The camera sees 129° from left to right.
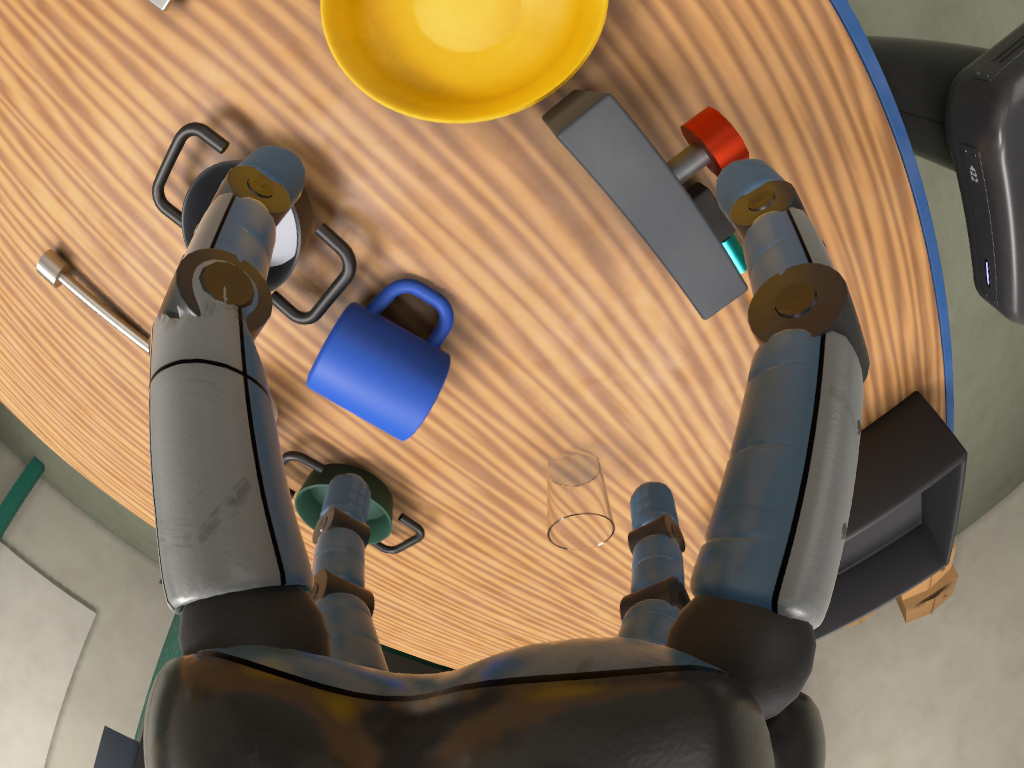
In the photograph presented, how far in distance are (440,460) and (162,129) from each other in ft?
1.284

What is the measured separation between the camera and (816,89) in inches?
8.73

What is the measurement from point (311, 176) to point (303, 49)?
0.299 feet

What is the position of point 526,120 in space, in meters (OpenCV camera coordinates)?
(0.009, -0.166, 0.254)

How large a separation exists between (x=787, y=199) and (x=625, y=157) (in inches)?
4.43

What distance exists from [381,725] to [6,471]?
12.813ft

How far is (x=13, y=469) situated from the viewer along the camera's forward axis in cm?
174.5

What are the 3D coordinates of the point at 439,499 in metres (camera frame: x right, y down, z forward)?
(-0.079, 0.126, 0.481)

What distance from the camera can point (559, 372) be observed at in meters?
0.376

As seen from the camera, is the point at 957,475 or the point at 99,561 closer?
the point at 957,475

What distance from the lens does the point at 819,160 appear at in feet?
0.834

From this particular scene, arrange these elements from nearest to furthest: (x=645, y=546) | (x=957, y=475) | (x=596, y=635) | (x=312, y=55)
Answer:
(x=645, y=546) < (x=312, y=55) < (x=957, y=475) < (x=596, y=635)

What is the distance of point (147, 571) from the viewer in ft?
7.593

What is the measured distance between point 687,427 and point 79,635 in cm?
352.9

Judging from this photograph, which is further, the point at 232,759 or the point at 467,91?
the point at 467,91

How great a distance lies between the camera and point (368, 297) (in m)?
0.333

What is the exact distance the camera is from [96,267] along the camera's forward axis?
0.298 meters

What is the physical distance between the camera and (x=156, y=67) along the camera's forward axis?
20.4 cm

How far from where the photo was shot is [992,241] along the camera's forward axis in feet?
0.824

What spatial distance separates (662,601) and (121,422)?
61.7cm

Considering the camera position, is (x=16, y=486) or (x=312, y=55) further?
(x=16, y=486)

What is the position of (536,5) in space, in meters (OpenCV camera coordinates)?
(0.014, -0.220, 0.200)

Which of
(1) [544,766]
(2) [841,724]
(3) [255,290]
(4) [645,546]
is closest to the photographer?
(1) [544,766]
